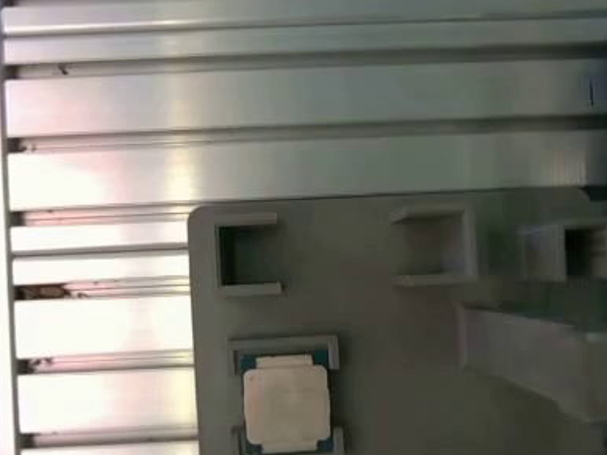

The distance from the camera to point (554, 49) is 349 mm.
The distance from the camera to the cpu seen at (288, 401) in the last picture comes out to 308 mm.
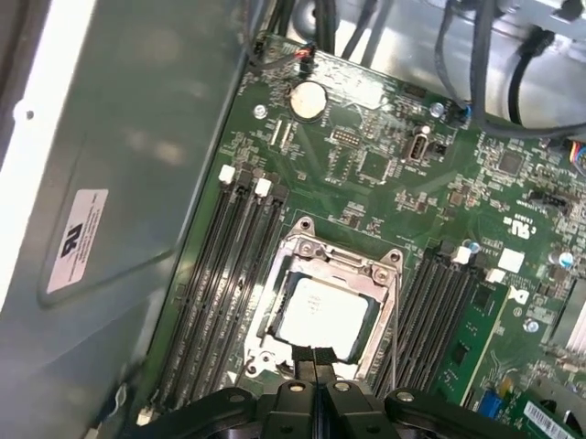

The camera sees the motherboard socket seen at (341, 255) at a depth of 210 mm.
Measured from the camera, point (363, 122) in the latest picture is 210 mm away.
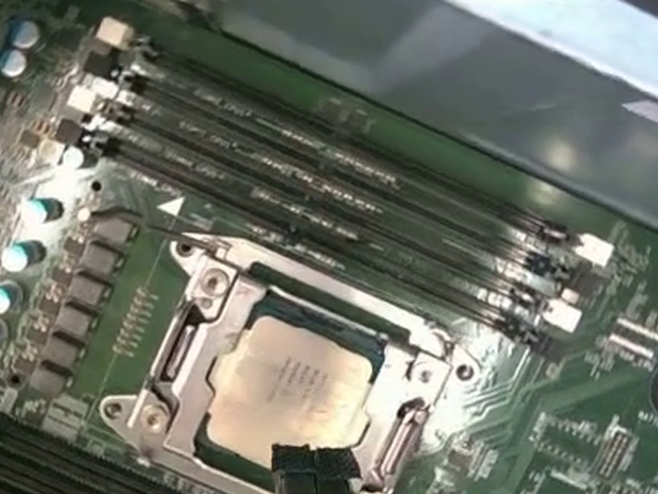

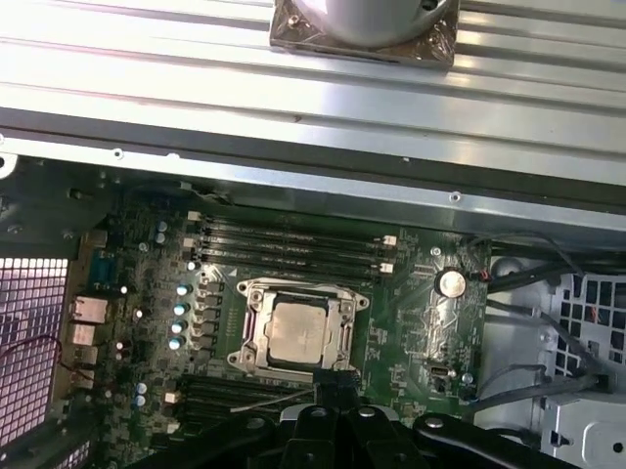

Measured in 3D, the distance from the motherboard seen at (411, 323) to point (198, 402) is 176 mm.
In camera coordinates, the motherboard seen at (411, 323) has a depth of 304 mm.
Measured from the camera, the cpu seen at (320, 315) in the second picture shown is 211 mm away.
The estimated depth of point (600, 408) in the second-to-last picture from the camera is 230 mm.
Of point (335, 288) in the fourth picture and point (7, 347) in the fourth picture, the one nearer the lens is point (7, 347) in the fourth picture.
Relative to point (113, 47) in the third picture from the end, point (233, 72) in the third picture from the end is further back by 114 mm.
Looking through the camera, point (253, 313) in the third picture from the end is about 218 mm away.
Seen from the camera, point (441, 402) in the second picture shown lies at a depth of 103 mm.
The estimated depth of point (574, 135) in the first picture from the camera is 345 mm.
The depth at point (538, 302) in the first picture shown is 334 mm.
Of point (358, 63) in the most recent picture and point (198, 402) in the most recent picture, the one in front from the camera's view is point (198, 402) in the most recent picture.
